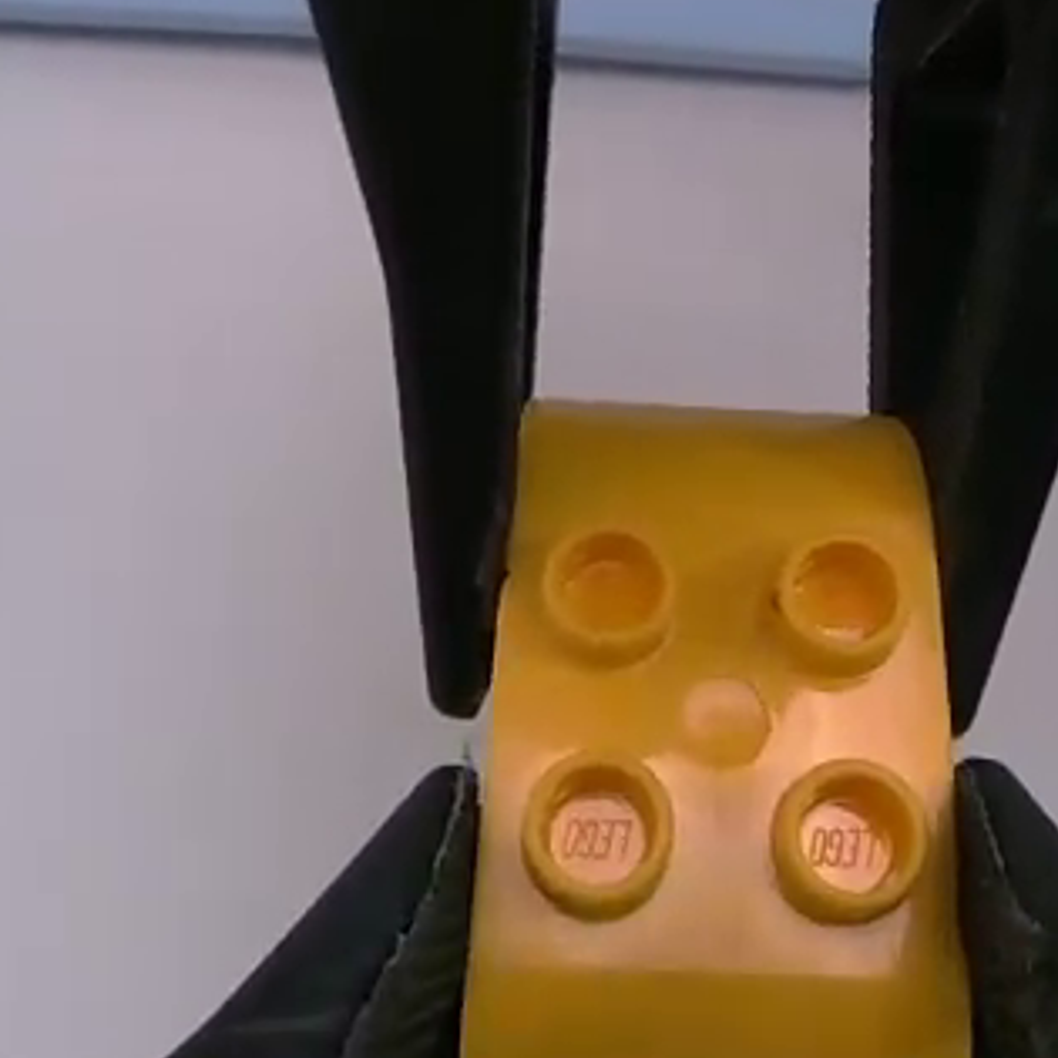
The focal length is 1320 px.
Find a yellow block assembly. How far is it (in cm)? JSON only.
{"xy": [717, 975], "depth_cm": 8.1}
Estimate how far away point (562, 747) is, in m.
0.09
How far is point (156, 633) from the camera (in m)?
0.30
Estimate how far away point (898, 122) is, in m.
0.13
